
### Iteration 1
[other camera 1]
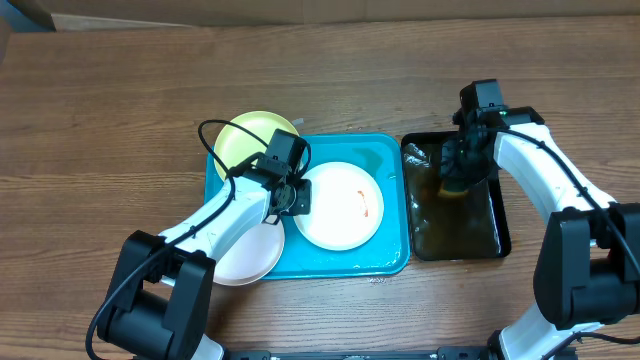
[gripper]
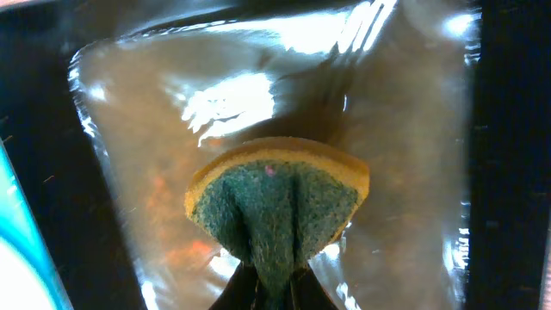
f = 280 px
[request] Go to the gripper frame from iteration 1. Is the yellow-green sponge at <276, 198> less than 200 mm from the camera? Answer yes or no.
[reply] Yes
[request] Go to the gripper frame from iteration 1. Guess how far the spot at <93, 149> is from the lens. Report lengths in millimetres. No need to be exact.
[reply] About 134 mm

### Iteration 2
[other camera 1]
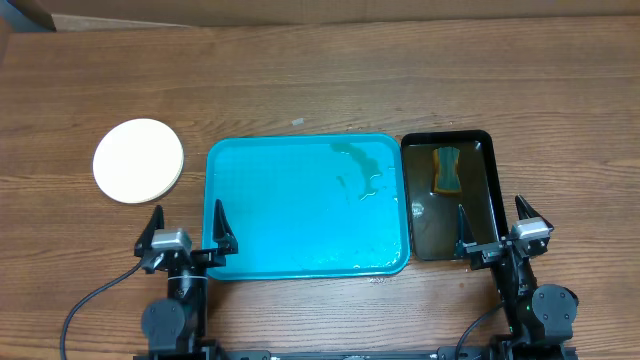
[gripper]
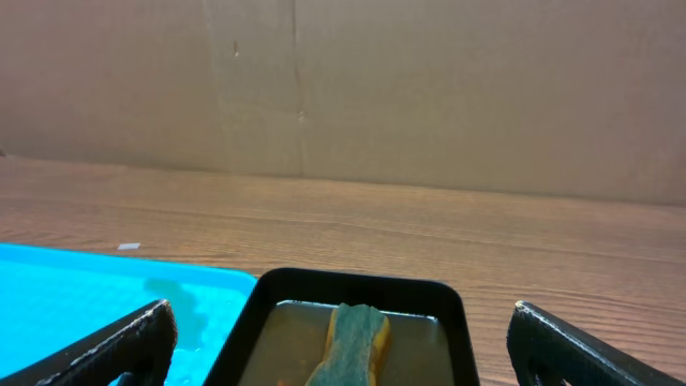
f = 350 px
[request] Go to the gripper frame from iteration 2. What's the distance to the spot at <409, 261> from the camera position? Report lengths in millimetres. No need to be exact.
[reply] About 428 mm
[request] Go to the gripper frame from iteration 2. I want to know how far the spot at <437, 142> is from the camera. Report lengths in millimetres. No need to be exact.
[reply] About 585 mm
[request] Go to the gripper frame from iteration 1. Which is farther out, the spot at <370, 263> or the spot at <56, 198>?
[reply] The spot at <370, 263>
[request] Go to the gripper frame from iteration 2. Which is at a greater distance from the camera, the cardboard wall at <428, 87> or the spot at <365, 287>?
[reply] The cardboard wall at <428, 87>
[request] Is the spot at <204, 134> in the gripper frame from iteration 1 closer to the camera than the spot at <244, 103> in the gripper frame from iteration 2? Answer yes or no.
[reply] Yes
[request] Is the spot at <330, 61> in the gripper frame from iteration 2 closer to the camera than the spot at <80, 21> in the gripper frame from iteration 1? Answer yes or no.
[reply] No
